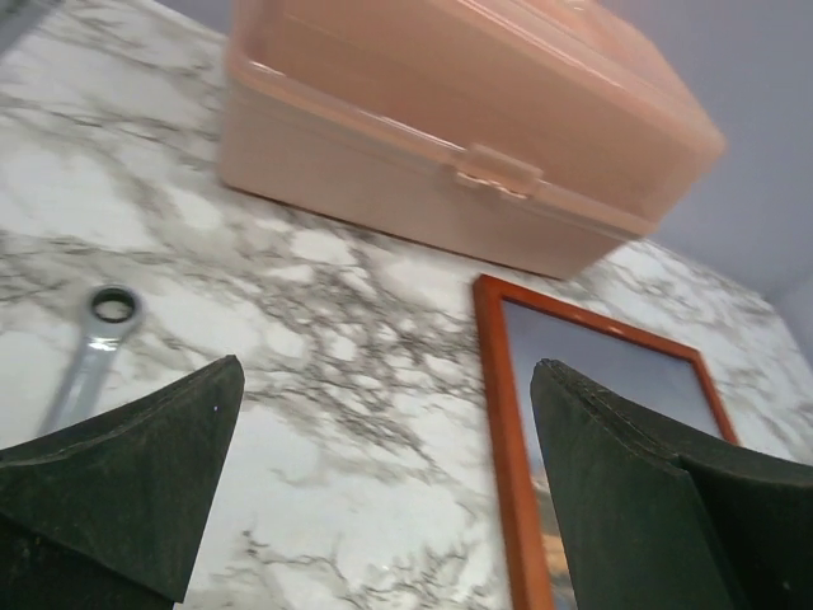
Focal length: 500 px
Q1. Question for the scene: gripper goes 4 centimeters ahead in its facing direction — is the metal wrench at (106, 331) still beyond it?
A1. yes

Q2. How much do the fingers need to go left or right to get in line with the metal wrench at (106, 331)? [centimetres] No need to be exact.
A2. 17 centimeters to the left

